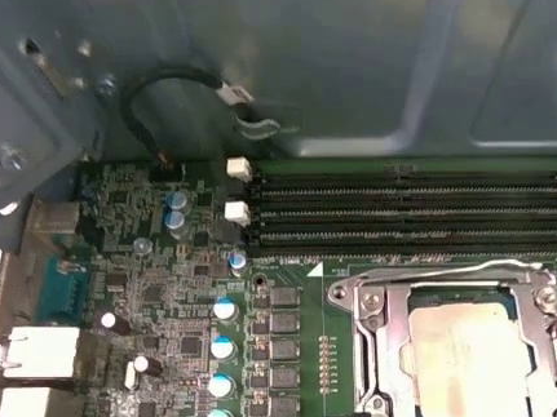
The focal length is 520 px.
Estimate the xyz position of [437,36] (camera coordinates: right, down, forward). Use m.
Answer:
(0.052, -0.056, 0.166)

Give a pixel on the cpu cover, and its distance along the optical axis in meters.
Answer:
[467, 363], 0.180 meters

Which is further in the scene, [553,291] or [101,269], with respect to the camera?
[101,269]

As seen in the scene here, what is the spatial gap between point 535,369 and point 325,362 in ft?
0.257

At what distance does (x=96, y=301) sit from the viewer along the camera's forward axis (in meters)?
0.210

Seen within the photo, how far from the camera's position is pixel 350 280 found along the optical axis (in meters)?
0.204

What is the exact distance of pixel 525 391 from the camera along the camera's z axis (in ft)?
0.575

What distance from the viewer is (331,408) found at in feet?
0.608

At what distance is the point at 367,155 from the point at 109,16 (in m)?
0.118

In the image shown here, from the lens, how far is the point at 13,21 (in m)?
0.145

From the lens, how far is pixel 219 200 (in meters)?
0.226

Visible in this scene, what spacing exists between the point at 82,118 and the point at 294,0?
0.082 meters

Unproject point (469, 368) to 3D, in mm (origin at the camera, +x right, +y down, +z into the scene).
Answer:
(70, 58, 179)

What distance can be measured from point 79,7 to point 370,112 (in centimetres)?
10.9

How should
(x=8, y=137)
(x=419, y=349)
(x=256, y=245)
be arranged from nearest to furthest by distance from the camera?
(x=8, y=137), (x=419, y=349), (x=256, y=245)

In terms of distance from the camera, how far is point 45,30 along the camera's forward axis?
0.516ft

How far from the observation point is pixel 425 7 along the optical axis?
156 mm

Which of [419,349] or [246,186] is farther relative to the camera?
[246,186]
